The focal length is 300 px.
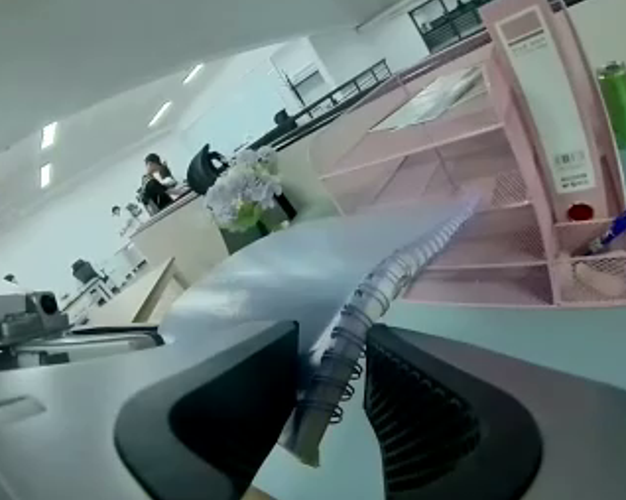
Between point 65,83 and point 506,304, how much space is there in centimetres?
306.6

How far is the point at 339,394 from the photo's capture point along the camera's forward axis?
110 mm

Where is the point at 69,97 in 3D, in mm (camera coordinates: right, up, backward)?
(-2071, 1143, -1888)

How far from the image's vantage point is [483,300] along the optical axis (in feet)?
1.211

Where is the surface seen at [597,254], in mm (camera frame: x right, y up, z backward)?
(302, -22, -245)

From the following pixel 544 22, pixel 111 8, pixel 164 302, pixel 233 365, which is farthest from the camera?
pixel 111 8

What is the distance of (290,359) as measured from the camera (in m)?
0.104

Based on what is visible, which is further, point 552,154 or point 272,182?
point 272,182

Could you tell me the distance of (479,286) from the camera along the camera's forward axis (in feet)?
1.279

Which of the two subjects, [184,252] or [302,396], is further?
[184,252]

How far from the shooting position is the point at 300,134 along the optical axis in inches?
37.73

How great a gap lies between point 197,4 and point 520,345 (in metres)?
3.803

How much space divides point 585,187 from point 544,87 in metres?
0.118

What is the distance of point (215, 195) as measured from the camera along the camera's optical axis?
50.1 centimetres

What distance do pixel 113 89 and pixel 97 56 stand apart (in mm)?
334

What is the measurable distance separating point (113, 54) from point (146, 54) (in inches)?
13.89

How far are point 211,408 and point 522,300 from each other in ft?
1.249

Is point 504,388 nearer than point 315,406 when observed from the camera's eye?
Yes

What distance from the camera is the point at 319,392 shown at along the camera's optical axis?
10.9 centimetres

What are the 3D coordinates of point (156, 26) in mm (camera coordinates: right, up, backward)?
(-1624, 2114, -2236)

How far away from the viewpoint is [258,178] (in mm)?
539

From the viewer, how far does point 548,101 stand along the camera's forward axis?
20.1 centimetres

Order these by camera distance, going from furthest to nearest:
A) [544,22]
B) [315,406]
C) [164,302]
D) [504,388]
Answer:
[164,302] > [544,22] > [315,406] > [504,388]
